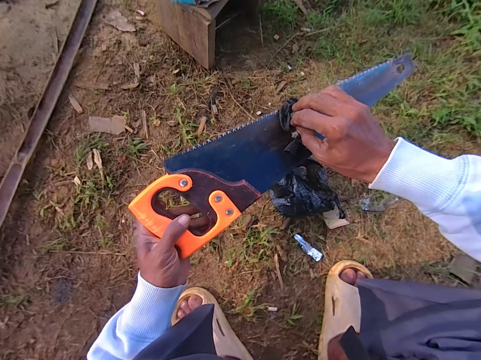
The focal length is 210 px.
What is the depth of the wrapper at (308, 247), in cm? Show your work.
Edge pixels: (293, 236), (321, 259)
Physical size ≈ 9.2 cm
Apparent size = √((321 − 293)² + (259 − 236)²) = 36 px
Distance = focal length × physical size / apparent size = 210 × 9.2 / 36 = 53.7 cm
